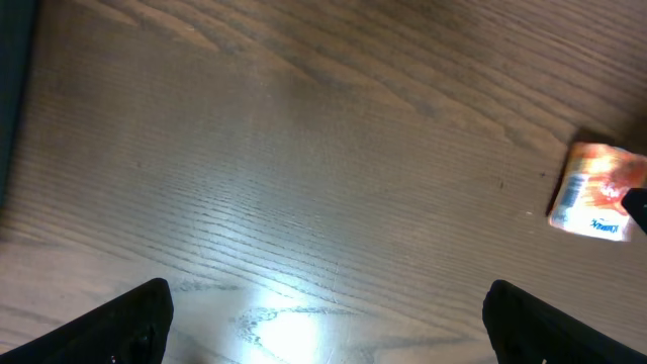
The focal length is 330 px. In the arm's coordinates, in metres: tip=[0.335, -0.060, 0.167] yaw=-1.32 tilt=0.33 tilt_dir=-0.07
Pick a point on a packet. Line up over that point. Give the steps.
Packet: pixel (605, 172)
Spot straight below the gripper: (302, 193)
Gap right in the picture ≈ 0.243 m
Gap up in the picture ≈ 0.021 m
Picture right, in the arm's axes = (cos(yaw), sin(yaw)) = (cos(-1.32), sin(-1.32)) = (0.248, -0.969)
Picture up, in the arm's axes = (-sin(yaw), cos(yaw)) = (0.969, 0.248)
Move = gap right × picture right + gap up × picture up = 0.243 × (0.248, -0.969) + 0.021 × (0.969, 0.248) = (0.081, -0.230) m
New position = tip + move = (0.335, -0.060) + (0.081, -0.230) = (0.416, -0.290) m
Length of the move = √(0.081² + (-0.230)²) = 0.244 m
Lined up before moving (within 0.02 m)? 0.244 ≥ 0.02, so no
